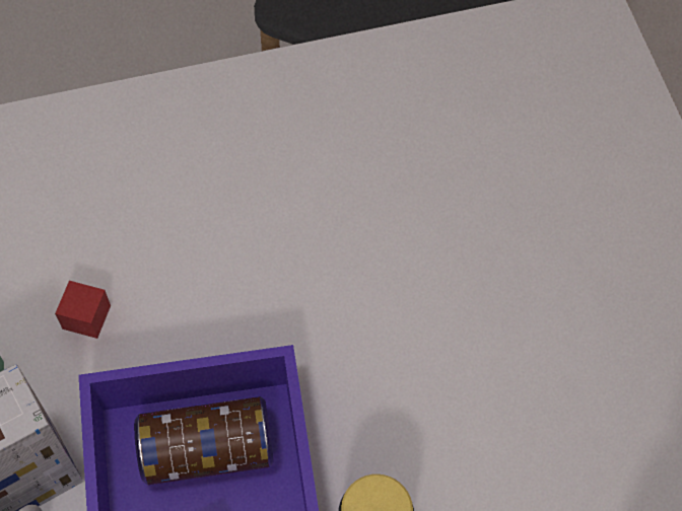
Question: Please determine how far apart point x=648, y=311 and the can at pixel x=203, y=440 are.
a) 0.72 m
b) 0.31 m
c) 1.10 m
d) 0.47 m
Answer: d) 0.47 m

Question: Does point x=154, y=381 appear closer to the camera than point x=565, y=148 in this picture?
a) No
b) Yes
Answer: b) Yes

Question: Now find how far the cube at pixel x=83, y=309 is from point x=159, y=252.
a) 0.06 m
b) 0.11 m
c) 0.03 m
d) 0.02 m
Answer: b) 0.11 m

Question: What distance is point x=159, y=252 from the camera at?
a) 1.23 m
b) 0.59 m
Answer: a) 1.23 m

